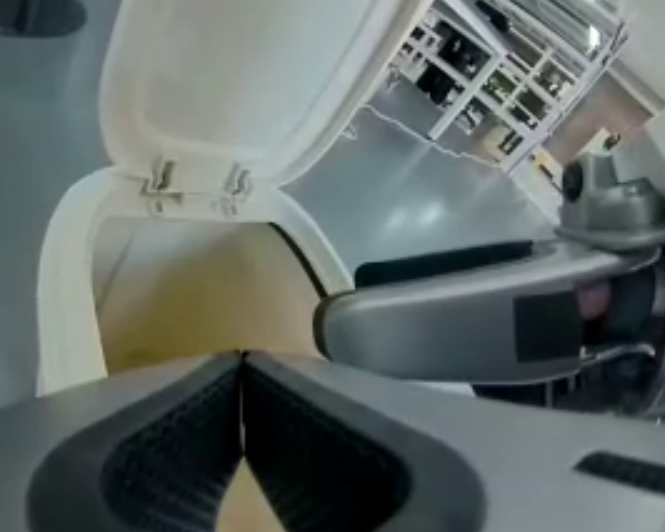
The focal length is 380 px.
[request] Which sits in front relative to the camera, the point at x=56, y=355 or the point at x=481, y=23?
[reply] The point at x=56, y=355.
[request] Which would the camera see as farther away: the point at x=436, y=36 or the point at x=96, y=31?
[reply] The point at x=436, y=36.
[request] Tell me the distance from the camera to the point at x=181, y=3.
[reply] 0.150 metres.
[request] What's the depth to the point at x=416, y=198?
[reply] 1.593 metres.
